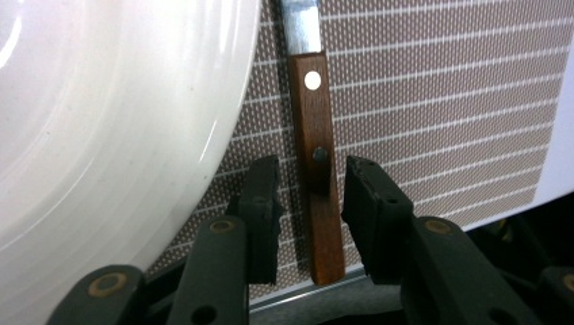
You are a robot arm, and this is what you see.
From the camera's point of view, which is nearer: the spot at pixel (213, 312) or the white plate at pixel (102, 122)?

Of the spot at pixel (213, 312) and the white plate at pixel (102, 122), the one in front from the camera's view is the spot at pixel (213, 312).

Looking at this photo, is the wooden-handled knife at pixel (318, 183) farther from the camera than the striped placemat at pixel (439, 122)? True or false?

False.

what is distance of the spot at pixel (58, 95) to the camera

Looking through the camera, the spot at pixel (58, 95) is about 76 mm away.

